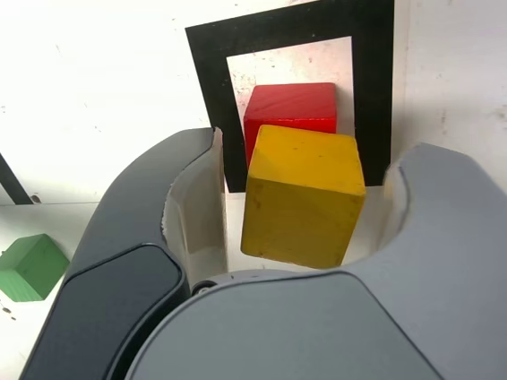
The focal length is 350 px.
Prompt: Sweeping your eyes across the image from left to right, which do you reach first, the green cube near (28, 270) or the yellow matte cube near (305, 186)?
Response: The green cube.

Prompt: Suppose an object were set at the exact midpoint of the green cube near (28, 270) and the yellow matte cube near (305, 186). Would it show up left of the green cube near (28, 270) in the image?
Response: No.

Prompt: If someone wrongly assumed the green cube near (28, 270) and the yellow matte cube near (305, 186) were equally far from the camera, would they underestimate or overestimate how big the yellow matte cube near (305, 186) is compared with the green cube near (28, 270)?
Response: Overestimate.

